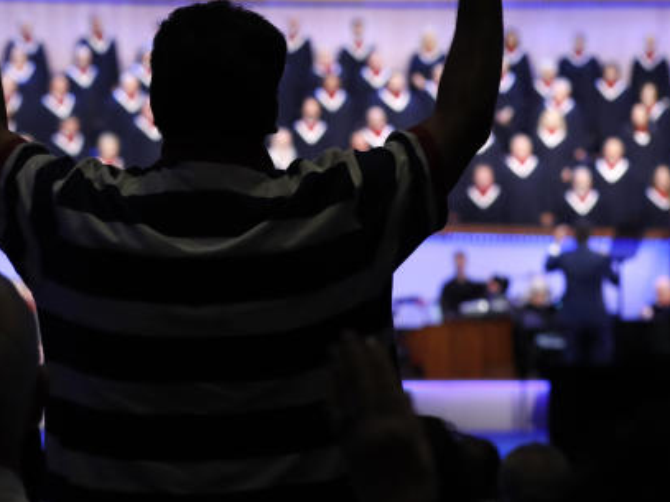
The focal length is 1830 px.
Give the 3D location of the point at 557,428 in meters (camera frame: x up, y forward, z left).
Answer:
(-0.41, 4.34, -0.51)

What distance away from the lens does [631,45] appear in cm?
1803

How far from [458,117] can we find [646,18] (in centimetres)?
1631

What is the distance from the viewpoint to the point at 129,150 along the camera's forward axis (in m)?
14.6

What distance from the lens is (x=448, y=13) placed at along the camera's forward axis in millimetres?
17663

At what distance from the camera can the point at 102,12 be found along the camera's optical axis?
1725cm

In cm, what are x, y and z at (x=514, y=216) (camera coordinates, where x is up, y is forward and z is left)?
(27, 1441, -139)

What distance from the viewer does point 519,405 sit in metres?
9.85

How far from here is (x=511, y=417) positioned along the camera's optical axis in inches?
387

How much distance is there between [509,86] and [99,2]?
4150mm

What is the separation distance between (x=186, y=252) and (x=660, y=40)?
1654 centimetres

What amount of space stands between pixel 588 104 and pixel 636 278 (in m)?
2.27

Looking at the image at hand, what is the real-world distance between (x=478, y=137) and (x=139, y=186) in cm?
38

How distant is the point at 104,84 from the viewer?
15.1 metres

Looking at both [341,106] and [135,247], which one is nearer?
[135,247]

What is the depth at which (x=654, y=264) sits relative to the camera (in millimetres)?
13744

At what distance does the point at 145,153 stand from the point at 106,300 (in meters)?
12.9

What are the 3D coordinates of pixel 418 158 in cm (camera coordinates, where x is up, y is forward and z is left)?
(10, 199, -9)

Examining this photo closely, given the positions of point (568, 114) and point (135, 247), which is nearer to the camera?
point (135, 247)

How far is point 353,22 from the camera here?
16881 millimetres
